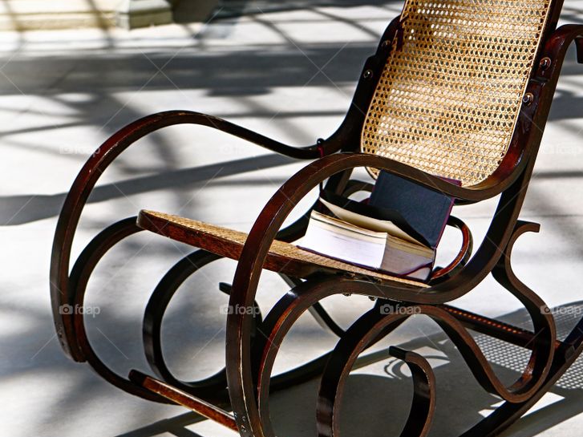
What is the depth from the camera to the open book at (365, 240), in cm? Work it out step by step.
Edge pixels: (308, 223), (433, 265)
Real size across the line of sight ≈ 26.5 cm
Size in the image = sqrt((433 - 308)^2 + (265 - 223)^2) = 132 px
Focal length ≈ 1120 px
Depth = focal length * real size / size in the image = 1120 * 26.5 / 132 = 224.8 cm
